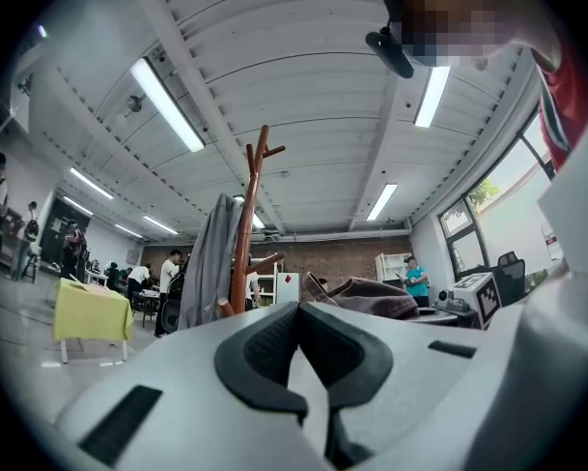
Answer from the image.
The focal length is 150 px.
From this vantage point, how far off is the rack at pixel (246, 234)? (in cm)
36
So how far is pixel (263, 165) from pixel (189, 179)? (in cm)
147
